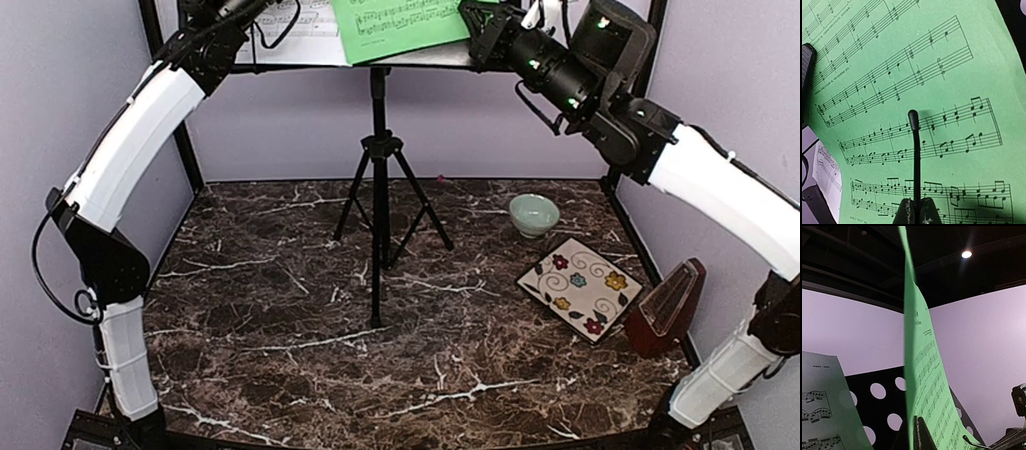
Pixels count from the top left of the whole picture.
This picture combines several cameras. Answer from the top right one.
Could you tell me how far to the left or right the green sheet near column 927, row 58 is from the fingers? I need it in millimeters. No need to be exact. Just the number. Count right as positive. 6
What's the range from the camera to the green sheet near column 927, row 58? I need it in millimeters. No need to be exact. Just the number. 114
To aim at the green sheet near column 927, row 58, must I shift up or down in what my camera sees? up
